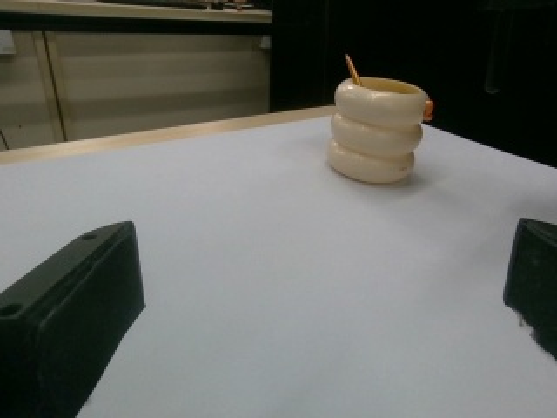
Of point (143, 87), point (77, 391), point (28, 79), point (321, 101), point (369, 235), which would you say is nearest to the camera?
point (77, 391)

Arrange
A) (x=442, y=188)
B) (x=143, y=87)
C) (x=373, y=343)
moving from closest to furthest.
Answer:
(x=373, y=343) → (x=442, y=188) → (x=143, y=87)

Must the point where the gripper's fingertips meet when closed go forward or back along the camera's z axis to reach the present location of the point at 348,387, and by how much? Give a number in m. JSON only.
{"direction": "forward", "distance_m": 0.085}

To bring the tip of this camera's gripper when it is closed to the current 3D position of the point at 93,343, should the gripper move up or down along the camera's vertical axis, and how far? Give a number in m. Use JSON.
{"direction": "down", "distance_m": 0.017}

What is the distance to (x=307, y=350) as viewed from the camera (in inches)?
8.55

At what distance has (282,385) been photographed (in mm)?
196

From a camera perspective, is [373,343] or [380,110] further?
[380,110]

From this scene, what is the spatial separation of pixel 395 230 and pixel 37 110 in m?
1.397

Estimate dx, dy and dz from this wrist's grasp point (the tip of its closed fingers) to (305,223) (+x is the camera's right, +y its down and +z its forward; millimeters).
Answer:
(12, 6, 223)

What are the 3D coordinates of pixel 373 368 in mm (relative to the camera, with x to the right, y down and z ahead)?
(53, 89, 210)

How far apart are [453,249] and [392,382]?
0.158 meters

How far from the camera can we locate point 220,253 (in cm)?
28.8

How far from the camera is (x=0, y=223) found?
0.296m

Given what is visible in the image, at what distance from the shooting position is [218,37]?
1.661m

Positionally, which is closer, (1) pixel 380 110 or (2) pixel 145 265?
(2) pixel 145 265

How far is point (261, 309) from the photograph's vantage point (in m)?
0.242

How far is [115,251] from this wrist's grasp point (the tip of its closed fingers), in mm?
57

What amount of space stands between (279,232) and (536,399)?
0.202 m

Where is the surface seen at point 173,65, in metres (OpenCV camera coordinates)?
(-0.437, -0.598, 1.577)

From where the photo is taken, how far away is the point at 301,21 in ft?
4.628

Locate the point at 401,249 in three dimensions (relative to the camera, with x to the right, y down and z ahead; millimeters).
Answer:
(103, 34, 313)

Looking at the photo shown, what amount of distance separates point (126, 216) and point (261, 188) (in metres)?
0.133

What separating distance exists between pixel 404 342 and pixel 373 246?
0.329 feet

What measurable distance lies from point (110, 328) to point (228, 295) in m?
0.178

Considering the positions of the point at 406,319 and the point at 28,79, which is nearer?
the point at 406,319

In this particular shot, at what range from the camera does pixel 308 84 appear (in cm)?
155.8

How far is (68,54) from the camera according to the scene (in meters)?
1.313
